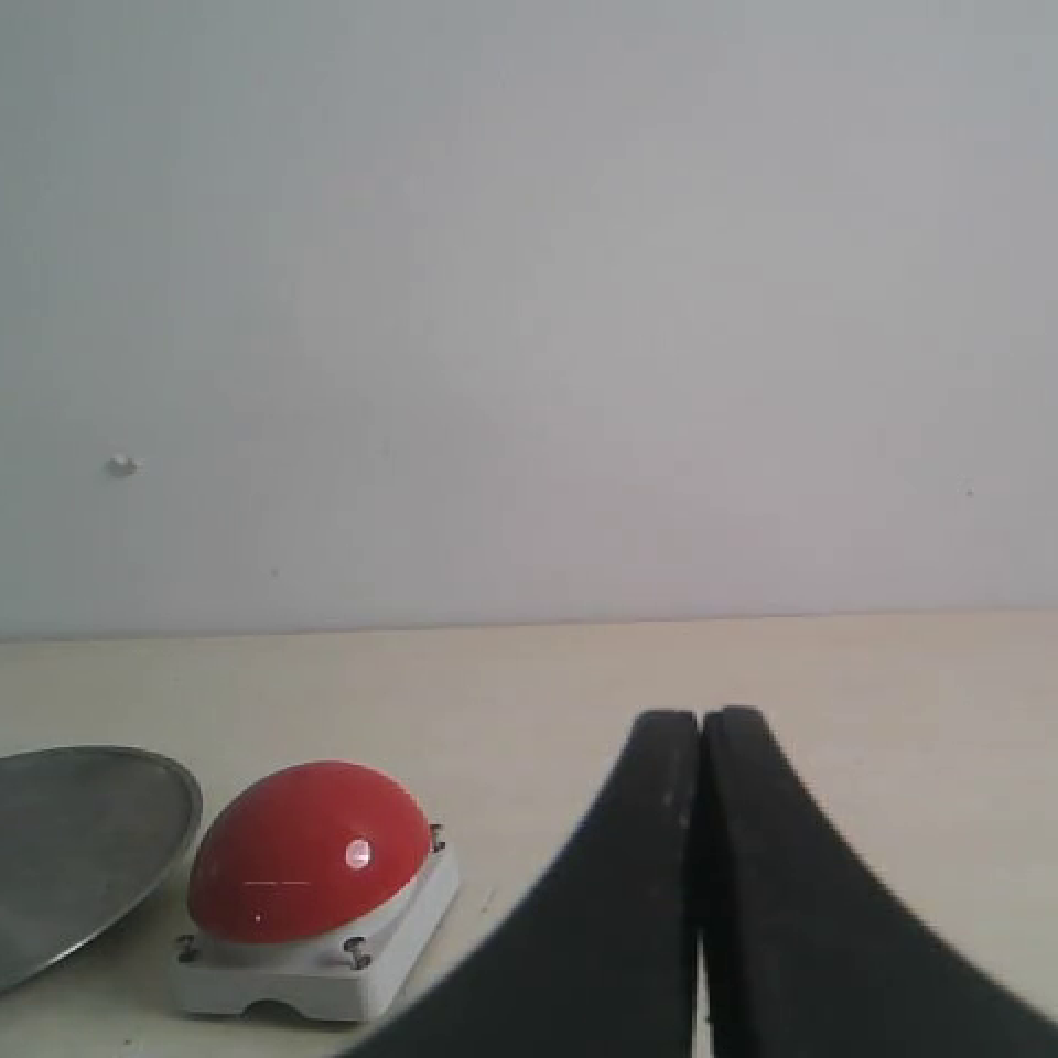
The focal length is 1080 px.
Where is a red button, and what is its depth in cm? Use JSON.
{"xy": [309, 871], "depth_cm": 39.8}
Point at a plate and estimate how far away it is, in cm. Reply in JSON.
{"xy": [76, 849], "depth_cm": 51.0}
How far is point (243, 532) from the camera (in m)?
0.71
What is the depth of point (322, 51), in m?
0.61
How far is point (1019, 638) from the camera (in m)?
0.66
